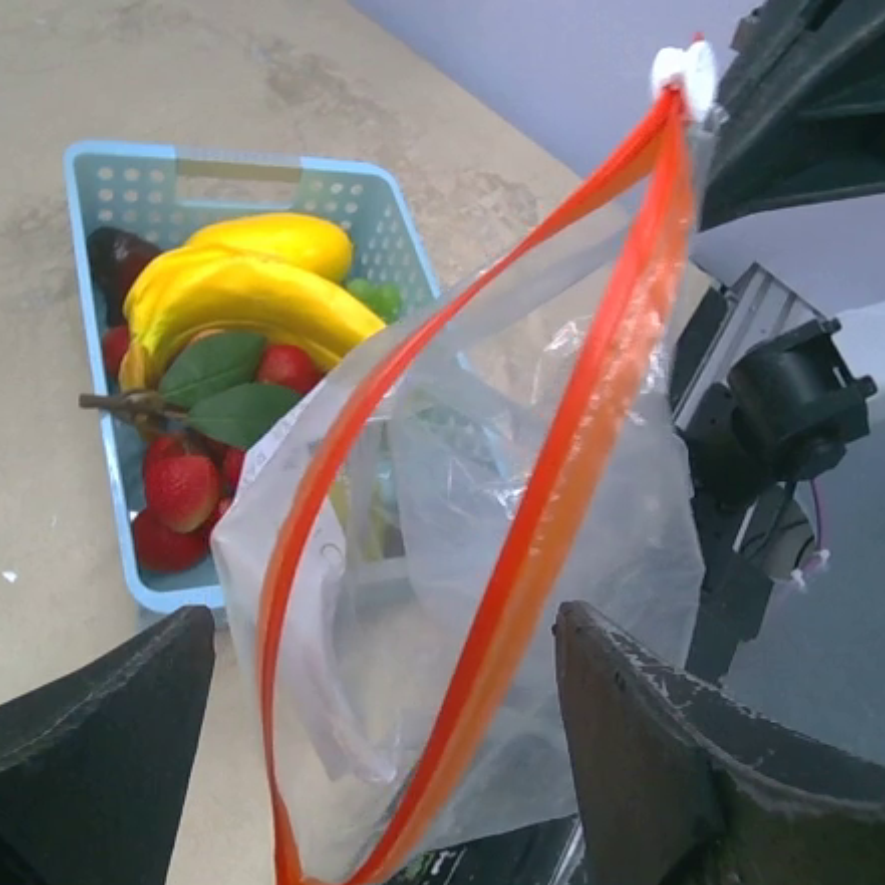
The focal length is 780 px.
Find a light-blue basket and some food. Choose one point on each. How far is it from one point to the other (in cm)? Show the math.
Light-blue basket: at (159, 191), depth ≈ 48.4 cm
Food: at (181, 486), depth ≈ 38.1 cm
Gap in the image plane ≈ 19.0 cm
Depth gap = 48.4 - 38.1 = 10.3 cm
Straight-line distance = √(gap in the image plane² + depth gap²) = √(19.0² + 10.3²) = 21.6 cm
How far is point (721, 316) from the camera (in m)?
0.744
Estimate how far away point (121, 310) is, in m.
0.475
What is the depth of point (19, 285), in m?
0.484
